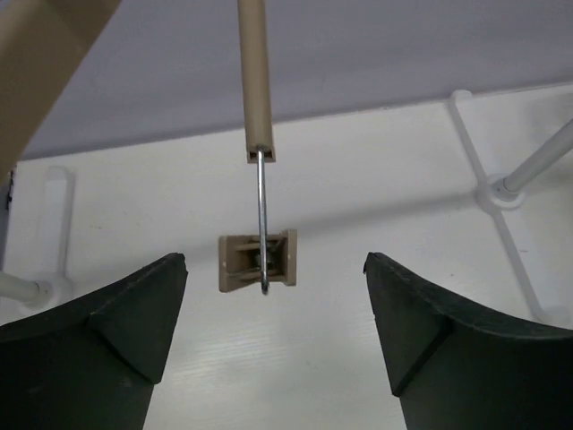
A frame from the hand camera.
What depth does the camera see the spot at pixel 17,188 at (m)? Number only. 0.515
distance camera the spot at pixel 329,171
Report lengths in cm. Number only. 53.0
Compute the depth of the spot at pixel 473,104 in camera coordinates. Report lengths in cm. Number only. 55.5
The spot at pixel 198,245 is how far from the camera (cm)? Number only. 48.6
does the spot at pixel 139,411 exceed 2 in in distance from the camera yep
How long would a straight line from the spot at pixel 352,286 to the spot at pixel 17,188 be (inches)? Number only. 20.0
